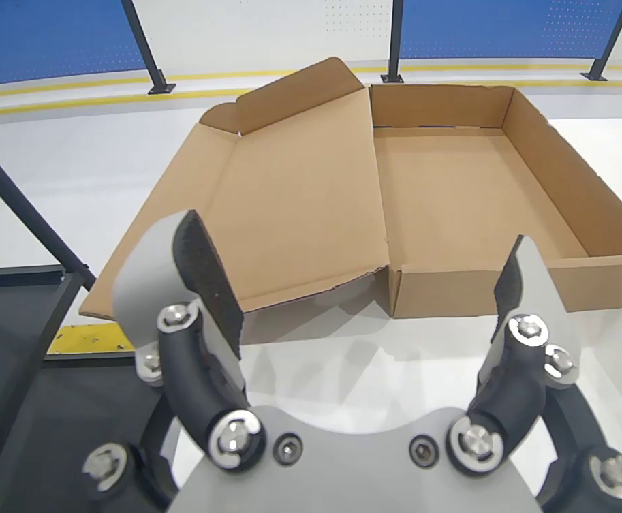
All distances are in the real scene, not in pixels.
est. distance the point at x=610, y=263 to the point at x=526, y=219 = 0.121 m
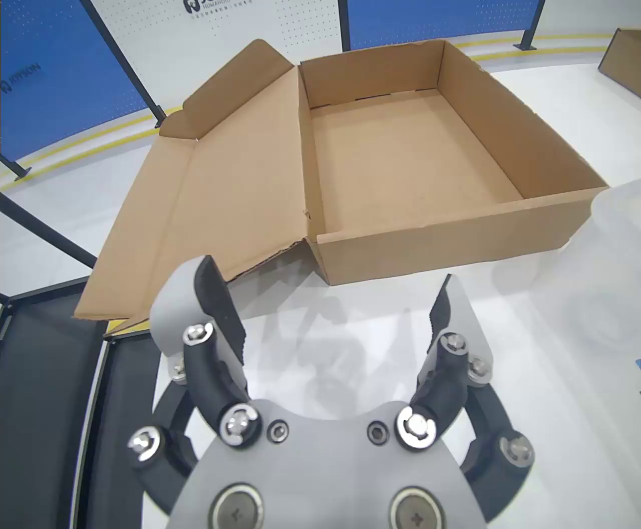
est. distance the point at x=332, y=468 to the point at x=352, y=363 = 0.127 m
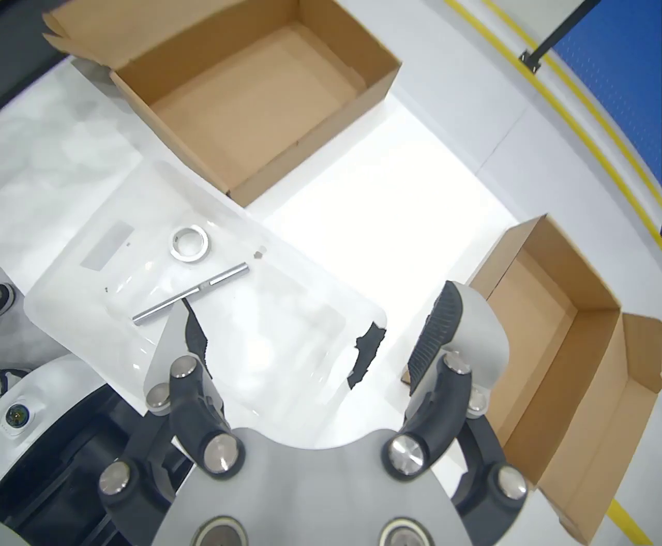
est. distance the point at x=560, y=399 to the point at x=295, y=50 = 0.686 m
